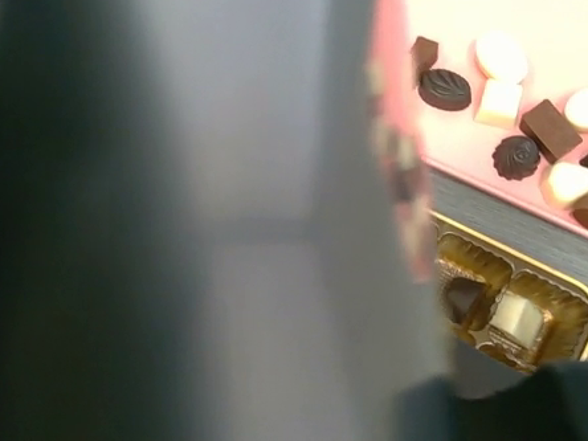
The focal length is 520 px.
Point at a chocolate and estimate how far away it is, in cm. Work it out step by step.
Position in the image: (546, 125)
Edges: (530, 109), (568, 152)
Size in pixels = √((568 - 530)² + (152 - 109)²) = 57 px
Real size ≈ 3.5 cm
Distance = focal length · real size / size in pixels = 520 · 3.5 / 57 = 31.9 cm
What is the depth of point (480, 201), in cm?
33.1
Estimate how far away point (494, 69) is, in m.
0.341
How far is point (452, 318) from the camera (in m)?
0.285
